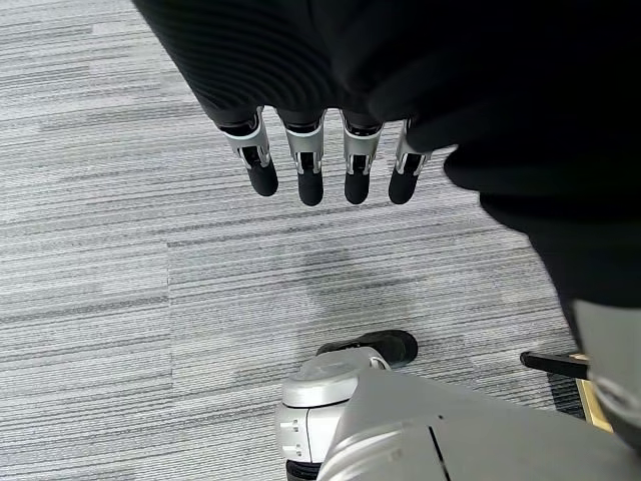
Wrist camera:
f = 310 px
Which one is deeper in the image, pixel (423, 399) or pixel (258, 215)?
Pixel (258, 215).
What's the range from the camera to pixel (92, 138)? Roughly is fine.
60 cm.
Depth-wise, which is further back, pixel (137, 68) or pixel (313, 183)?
Pixel (137, 68).
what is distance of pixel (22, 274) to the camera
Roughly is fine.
53 cm.
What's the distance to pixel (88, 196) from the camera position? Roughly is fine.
57 cm.
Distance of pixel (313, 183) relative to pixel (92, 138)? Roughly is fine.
63 cm.
